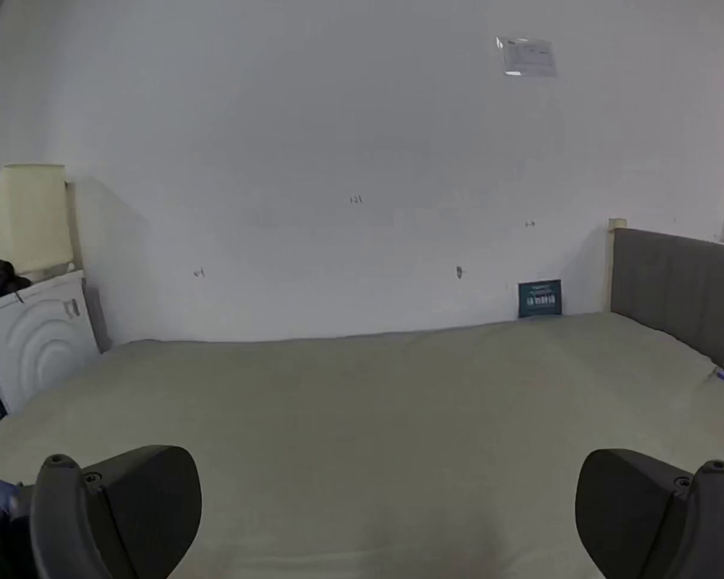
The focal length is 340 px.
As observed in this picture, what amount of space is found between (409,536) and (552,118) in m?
1.301

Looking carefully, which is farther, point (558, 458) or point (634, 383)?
point (634, 383)

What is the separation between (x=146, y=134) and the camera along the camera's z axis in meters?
1.133

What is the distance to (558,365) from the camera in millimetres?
734

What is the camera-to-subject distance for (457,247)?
1.134 metres

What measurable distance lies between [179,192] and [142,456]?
1354 millimetres

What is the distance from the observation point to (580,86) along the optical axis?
0.948 m

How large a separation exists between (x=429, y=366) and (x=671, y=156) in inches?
53.91

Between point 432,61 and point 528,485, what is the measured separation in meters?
1.244

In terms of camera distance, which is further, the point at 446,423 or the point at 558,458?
the point at 446,423

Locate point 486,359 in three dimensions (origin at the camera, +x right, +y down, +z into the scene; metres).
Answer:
(0.330, 0.189, 0.849)

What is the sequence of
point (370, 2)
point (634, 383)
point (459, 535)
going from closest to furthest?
point (459, 535), point (634, 383), point (370, 2)

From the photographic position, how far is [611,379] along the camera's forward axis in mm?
607

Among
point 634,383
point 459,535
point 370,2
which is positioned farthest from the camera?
point 370,2

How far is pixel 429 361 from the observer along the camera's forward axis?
888mm

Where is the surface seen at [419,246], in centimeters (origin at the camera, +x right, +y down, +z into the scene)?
(19.8, -14.9, 114.4)

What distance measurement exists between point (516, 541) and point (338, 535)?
237 mm

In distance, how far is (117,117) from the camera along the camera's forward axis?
112.3 cm

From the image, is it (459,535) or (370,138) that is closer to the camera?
(459,535)

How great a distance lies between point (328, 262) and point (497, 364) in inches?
26.17

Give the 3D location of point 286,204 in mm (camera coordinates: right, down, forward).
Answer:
(-267, -298, 1151)

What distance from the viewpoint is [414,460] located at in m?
0.524

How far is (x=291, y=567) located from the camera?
333mm
